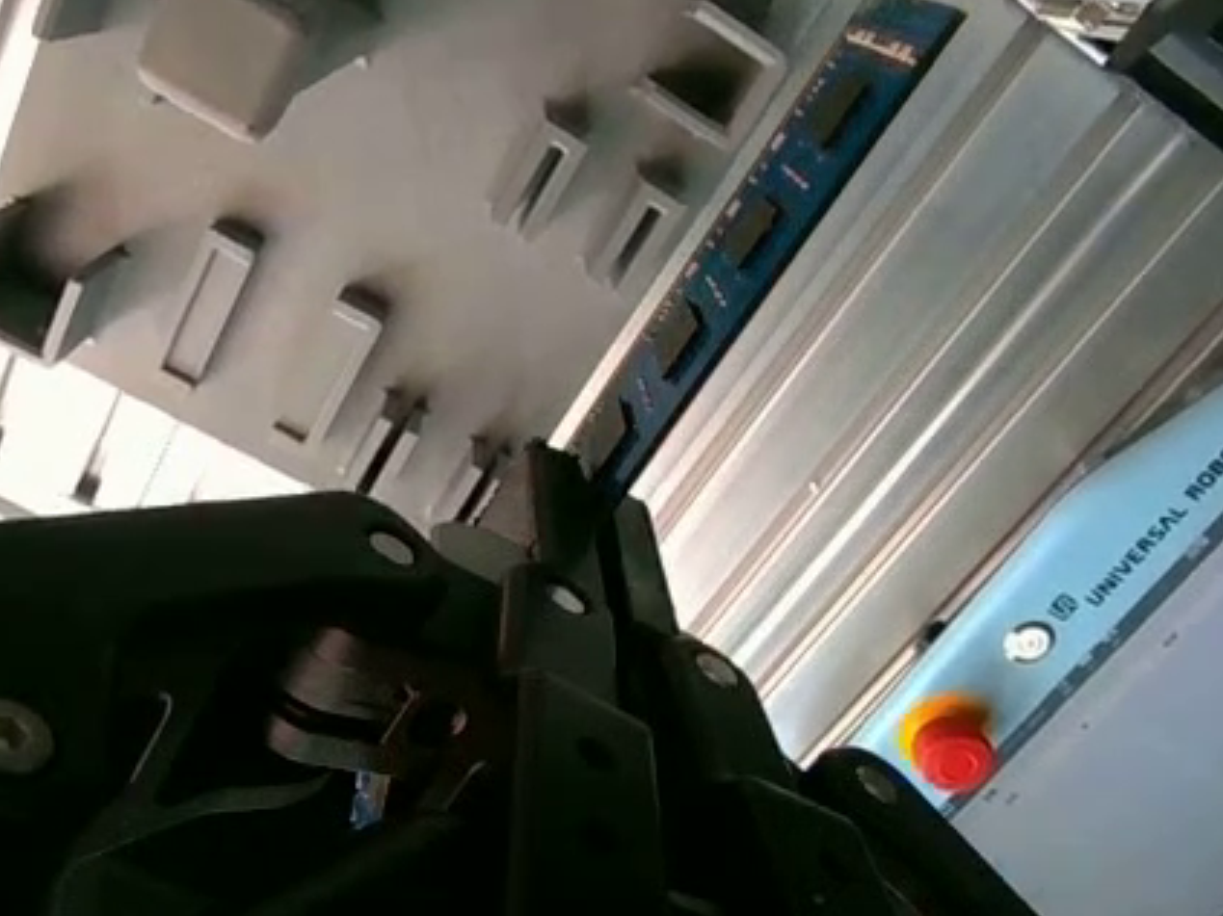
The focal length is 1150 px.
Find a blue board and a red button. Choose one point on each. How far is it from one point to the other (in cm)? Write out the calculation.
Blue board: at (889, 44), depth ≈ 14.0 cm
Red button: at (952, 752), depth ≈ 42.9 cm
Difference across the image ≈ 17.5 cm
Depth difference = 42.9 - 14.0 = 28.9 cm
Total distance = √(difference across the image² + depth difference²) = √(17.5² + 28.9²) = 33.8 cm
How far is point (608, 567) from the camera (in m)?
0.146
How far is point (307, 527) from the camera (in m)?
0.114
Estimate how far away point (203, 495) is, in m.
0.444
